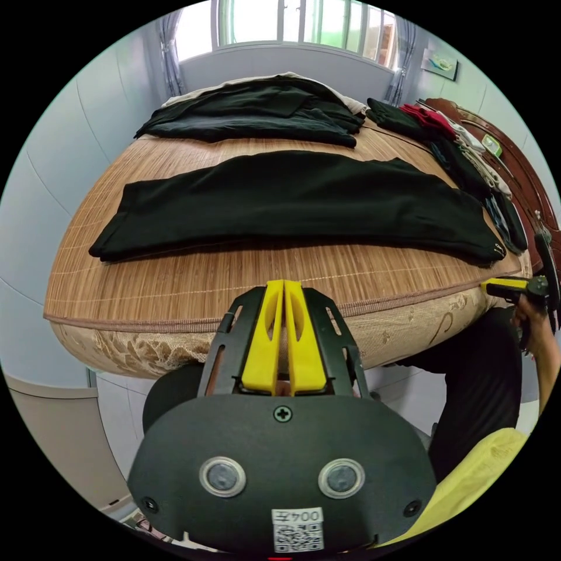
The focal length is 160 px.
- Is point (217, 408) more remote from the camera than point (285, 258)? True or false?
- false
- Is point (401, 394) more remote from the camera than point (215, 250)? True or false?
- true
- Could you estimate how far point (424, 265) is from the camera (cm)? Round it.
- roughly 27 cm
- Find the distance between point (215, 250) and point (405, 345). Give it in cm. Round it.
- roughly 39 cm
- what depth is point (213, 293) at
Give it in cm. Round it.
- roughly 24 cm
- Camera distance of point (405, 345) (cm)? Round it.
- roughly 25 cm
